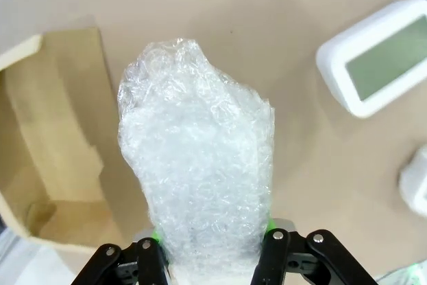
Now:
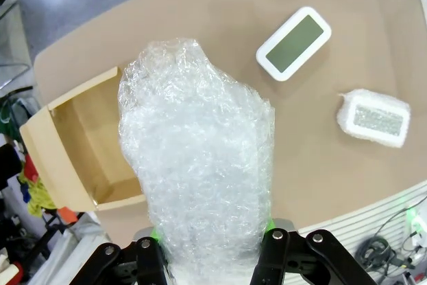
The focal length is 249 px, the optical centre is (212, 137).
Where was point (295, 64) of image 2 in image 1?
[387, 93]
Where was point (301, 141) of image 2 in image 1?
[343, 200]
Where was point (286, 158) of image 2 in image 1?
[313, 220]
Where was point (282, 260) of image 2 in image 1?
on the gripper
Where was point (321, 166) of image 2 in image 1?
[355, 233]
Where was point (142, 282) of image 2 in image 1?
on the gripper
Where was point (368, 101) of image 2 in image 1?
out of view
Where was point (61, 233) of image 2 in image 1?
hidden
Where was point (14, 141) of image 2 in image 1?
out of view
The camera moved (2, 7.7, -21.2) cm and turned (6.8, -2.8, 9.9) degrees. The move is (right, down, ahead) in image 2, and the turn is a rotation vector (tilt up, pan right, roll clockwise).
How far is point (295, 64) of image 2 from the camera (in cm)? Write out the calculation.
In image 1: (387, 93)
Lens distortion: too large to triangulate
Depth by eye: about 39.4 cm
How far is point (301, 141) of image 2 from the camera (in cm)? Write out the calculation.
In image 1: (343, 200)
Lens distortion: too large to triangulate
Depth by eye: about 48.3 cm
